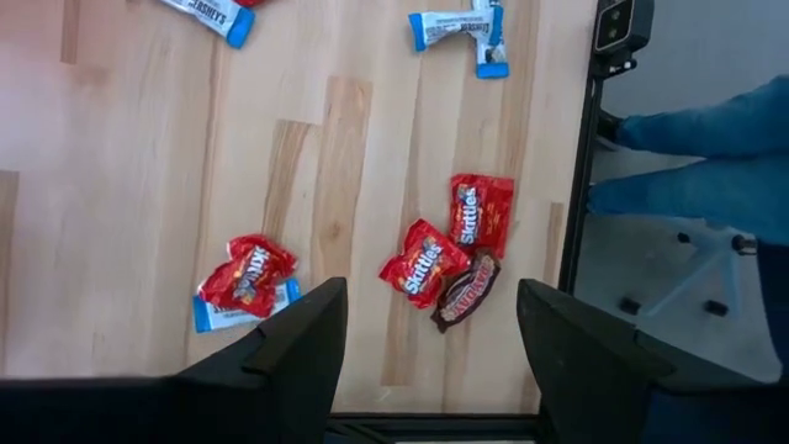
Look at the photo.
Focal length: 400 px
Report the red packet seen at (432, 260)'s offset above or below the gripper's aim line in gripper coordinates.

Down by 10.6 centimetres.

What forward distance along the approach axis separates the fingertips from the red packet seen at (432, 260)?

About 25.1 centimetres.

